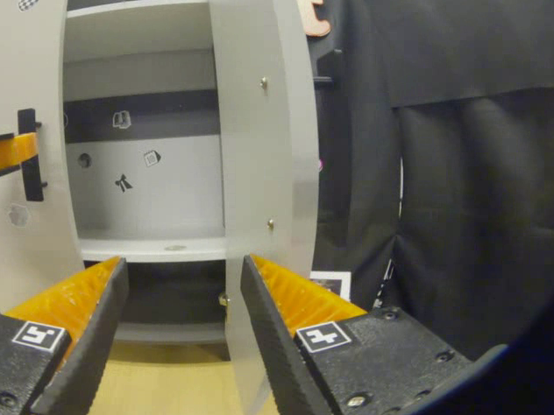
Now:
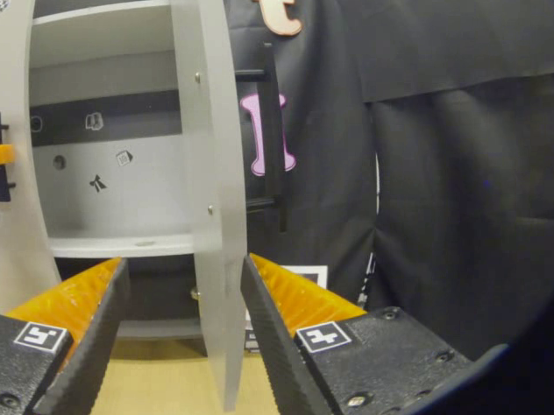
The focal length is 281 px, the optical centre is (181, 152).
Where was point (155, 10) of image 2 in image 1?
[191, 6]
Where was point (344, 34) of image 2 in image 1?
[372, 37]
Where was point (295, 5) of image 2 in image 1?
[324, 6]
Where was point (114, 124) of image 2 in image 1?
[142, 123]
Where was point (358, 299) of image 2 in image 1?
[373, 305]
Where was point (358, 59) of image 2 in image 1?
[386, 62]
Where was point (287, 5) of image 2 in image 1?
[315, 6]
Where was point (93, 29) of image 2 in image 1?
[125, 25]
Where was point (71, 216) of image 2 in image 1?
[96, 217]
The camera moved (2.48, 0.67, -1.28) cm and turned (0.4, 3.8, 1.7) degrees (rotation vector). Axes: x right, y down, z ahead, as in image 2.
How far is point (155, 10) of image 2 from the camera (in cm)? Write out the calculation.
Match in image 1: (191, 6)
Lens distortion: too large to triangulate
Depth ≈ 37.7 cm
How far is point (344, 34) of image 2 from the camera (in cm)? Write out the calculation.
Match in image 1: (372, 37)
Lens distortion: too large to triangulate
Depth ≈ 81.6 cm
